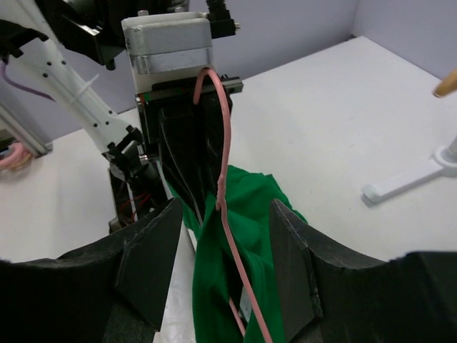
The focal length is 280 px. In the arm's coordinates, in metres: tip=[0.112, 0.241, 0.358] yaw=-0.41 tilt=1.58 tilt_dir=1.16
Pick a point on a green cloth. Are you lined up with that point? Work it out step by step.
Green cloth: pixel (215, 256)
Spot straight below the gripper: (272, 333)
Offset right in the image ≈ -0.026 m
Offset up in the image ≈ 0.009 m
Image right, in the arm's axes = (cos(yaw), sin(yaw)) = (cos(-0.41), sin(-0.41)) = (0.917, -0.399)
Image up, in the arm's axes = (-sin(yaw), cos(yaw)) = (0.399, 0.917)
Move = offset right * image right + offset up * image up = -0.026 * (0.917, -0.399) + 0.009 * (0.399, 0.917) = (-0.020, 0.019) m
New position = tip + move = (0.112, 0.241) + (-0.020, 0.019) = (0.092, 0.260) m
Length of the move = sqrt((-0.020)^2 + 0.019^2) = 0.028 m
Lined up (within 0.02 m)? 0.028 >= 0.02, so no
